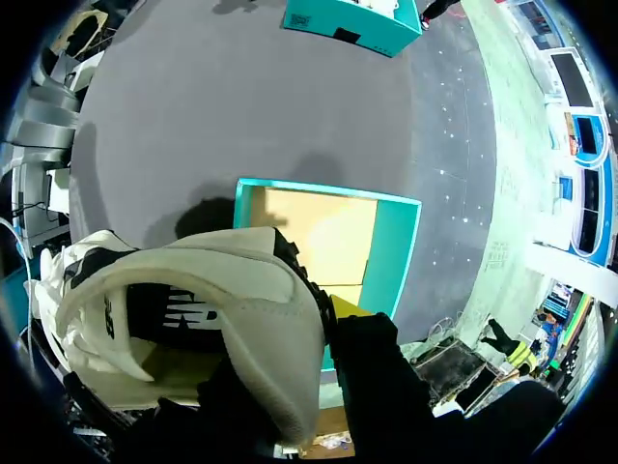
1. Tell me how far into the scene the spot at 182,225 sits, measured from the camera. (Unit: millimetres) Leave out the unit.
372
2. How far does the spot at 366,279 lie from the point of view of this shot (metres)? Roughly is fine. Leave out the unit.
0.46
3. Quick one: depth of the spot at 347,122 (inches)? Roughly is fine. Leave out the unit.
16
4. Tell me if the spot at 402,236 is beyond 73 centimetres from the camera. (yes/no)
no
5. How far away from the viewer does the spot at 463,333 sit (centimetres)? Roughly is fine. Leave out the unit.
187
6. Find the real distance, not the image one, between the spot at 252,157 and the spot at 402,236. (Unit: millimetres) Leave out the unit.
327
